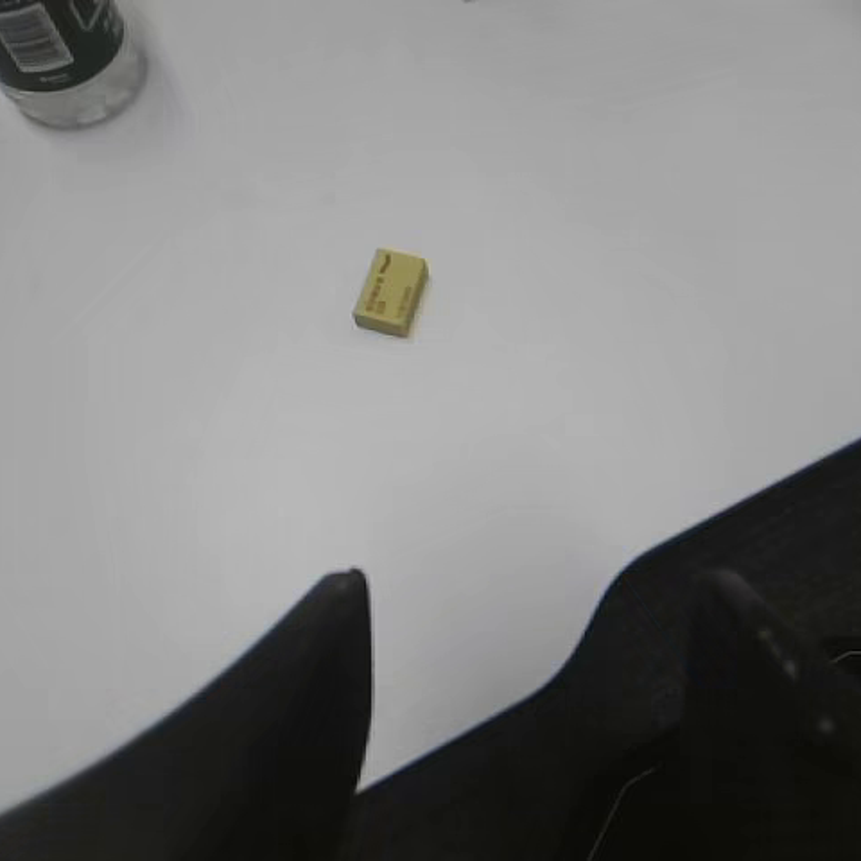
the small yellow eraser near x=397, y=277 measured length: 0.035 metres.
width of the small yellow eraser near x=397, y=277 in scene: 0.022 metres.
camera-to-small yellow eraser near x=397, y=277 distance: 0.354 metres.
